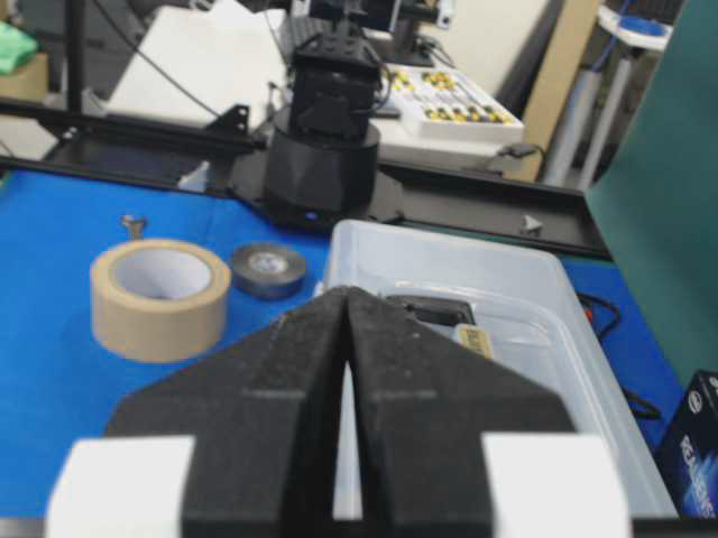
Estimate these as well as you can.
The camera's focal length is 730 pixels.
Depth check: is the spot at (281, 435) in front of the spot at (324, 318) from the camera's point of view?
yes
